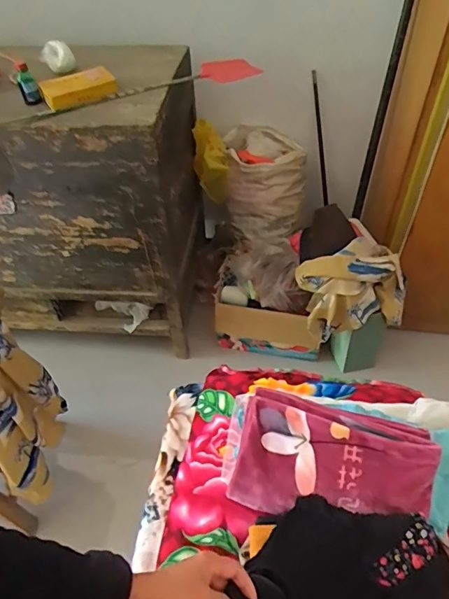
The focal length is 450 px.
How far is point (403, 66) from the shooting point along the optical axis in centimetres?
134.3

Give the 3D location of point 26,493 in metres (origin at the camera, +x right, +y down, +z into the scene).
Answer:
(-0.528, 0.518, 1.200)

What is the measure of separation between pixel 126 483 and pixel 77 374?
2.539ft

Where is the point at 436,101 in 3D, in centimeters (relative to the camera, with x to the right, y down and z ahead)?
(55.1, -51.3, 116.7)

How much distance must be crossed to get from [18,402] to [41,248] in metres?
0.55

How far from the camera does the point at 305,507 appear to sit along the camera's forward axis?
2.431ft

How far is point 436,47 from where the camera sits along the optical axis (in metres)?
1.12

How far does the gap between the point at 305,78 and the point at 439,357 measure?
113.4 cm

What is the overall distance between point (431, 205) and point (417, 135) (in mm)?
213

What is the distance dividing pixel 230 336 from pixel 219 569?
4.032 ft

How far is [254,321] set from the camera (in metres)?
1.65

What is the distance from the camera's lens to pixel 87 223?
136.8 centimetres

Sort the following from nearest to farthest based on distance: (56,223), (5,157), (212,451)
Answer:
(212,451) < (5,157) < (56,223)

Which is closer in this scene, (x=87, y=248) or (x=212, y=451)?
(x=212, y=451)

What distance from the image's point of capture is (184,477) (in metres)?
0.94

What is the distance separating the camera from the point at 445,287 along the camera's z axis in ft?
5.23

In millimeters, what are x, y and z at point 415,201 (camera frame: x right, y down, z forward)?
(576, -296, 1354)

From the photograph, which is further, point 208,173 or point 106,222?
point 208,173

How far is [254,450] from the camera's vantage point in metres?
0.82

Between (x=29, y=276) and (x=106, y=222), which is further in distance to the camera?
(x=29, y=276)

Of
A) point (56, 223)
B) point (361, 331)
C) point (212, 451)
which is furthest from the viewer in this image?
point (361, 331)

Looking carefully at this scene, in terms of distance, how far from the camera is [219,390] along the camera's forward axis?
101.3 centimetres

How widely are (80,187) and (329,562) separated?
1.08 m
